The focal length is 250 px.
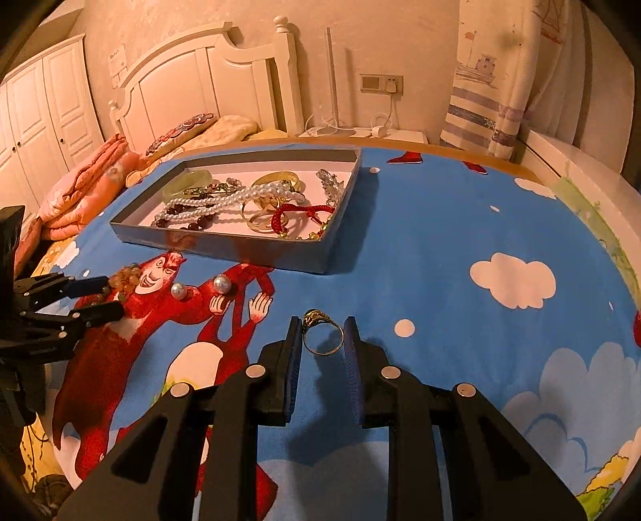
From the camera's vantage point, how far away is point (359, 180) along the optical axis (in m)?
0.27

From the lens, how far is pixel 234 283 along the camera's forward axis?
0.599ft

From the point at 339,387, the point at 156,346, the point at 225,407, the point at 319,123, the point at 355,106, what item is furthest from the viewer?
the point at 319,123

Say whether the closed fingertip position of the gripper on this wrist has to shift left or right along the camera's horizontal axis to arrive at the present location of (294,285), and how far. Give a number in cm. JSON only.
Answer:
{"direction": "left", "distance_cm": 2.1}

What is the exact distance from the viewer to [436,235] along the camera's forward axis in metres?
0.20

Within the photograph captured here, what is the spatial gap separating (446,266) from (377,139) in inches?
12.06

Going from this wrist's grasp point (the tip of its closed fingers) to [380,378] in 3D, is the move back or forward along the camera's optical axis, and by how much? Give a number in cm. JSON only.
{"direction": "back", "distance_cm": 5.4}

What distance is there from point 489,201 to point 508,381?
0.674 feet

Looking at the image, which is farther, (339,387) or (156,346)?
(156,346)

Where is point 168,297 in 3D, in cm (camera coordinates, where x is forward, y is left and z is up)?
(17.8, 13.0, -2.7)

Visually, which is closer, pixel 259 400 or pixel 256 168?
pixel 259 400

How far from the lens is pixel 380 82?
0.78 metres

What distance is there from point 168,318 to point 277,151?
0.785ft

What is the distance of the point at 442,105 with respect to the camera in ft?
2.49

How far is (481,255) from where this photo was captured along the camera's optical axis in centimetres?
17.6

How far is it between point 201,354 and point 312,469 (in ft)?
0.33

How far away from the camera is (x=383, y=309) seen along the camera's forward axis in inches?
6.06

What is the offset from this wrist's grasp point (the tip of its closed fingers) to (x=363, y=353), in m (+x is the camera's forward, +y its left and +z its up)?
(-0.037, -0.015, 0.002)

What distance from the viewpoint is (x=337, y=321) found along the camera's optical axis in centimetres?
15.2

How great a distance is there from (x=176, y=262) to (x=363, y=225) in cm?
17.8

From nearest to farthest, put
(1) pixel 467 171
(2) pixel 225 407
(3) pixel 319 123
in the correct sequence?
1. (2) pixel 225 407
2. (1) pixel 467 171
3. (3) pixel 319 123

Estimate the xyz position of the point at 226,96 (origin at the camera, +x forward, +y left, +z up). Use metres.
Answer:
(0.942, 0.473, 0.830)

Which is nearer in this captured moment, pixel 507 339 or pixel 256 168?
pixel 507 339

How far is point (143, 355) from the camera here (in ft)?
0.46

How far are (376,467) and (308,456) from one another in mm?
35

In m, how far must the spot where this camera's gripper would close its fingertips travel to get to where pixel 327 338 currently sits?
0.02

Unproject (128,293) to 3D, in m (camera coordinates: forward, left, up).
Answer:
(0.183, 0.188, -0.027)
